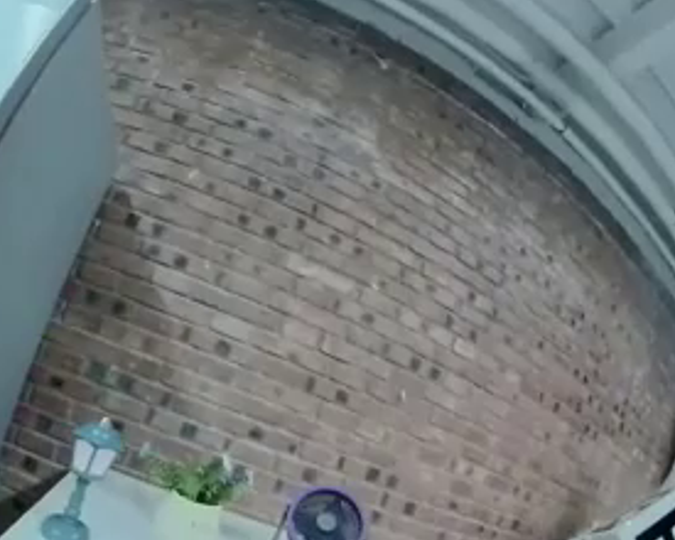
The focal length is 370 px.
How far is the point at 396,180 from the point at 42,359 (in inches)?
46.59

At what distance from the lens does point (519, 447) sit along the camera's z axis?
1297 millimetres

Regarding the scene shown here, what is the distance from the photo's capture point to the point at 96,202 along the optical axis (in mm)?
777

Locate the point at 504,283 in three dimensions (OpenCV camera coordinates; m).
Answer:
(0.598, 0.028, 1.416)

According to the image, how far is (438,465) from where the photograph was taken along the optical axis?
1114 mm

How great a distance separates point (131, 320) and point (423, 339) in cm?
85.5

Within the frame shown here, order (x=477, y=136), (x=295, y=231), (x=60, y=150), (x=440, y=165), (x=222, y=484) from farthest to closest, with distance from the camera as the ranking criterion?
(x=477, y=136), (x=440, y=165), (x=295, y=231), (x=222, y=484), (x=60, y=150)

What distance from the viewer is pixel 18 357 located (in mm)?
539

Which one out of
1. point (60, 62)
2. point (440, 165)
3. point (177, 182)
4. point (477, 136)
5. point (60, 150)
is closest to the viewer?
point (60, 62)

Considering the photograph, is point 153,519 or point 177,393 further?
point 177,393

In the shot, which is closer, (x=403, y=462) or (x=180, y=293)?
(x=180, y=293)

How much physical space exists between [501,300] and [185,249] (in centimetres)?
108.2

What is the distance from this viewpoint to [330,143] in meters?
1.228

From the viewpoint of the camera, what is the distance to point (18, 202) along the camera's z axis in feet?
1.351

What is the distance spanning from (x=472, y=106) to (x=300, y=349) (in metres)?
1.271

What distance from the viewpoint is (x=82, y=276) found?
789mm

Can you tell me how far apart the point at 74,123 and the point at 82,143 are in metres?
0.064

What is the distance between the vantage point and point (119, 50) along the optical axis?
1.030 meters

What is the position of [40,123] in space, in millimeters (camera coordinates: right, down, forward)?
(-381, -238, 414)

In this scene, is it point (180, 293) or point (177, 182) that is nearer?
point (180, 293)

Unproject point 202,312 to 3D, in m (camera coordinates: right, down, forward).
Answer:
(-0.334, 0.100, 0.901)

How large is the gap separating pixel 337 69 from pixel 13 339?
132.1 cm

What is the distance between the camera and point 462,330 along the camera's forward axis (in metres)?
1.269
